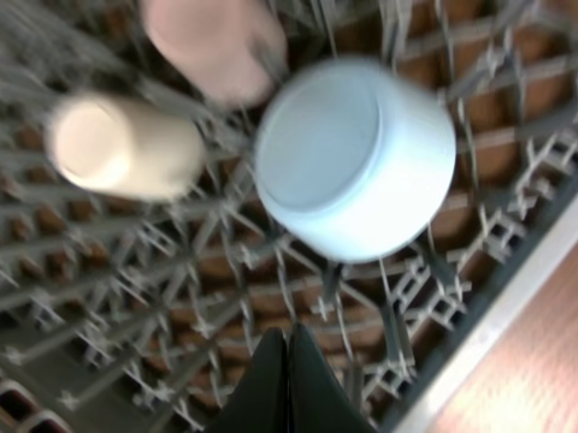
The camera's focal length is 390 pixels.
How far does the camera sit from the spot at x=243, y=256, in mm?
318
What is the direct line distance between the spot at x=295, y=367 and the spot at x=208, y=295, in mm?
271
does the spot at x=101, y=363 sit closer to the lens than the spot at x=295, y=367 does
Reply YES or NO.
NO.
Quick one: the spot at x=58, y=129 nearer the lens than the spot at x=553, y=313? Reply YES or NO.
YES.
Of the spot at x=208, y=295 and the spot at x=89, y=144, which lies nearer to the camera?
spot at x=89, y=144
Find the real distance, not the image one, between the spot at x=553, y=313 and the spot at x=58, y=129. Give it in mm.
357
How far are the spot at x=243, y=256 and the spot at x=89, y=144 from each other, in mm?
143
